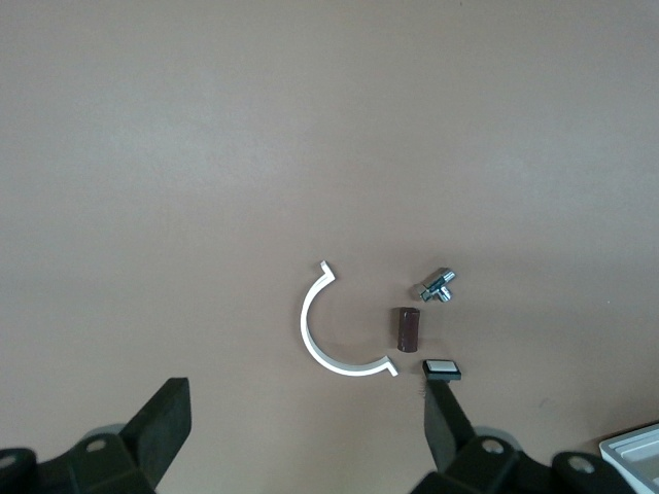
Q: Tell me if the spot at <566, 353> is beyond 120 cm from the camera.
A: no
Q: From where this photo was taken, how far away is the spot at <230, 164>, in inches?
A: about 22.2 in
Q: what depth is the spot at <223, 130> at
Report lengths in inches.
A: about 21.9 in
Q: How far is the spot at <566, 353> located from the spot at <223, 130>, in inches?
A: about 24.1 in
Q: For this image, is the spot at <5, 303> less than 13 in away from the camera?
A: no
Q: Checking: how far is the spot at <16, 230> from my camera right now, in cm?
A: about 57.2 cm
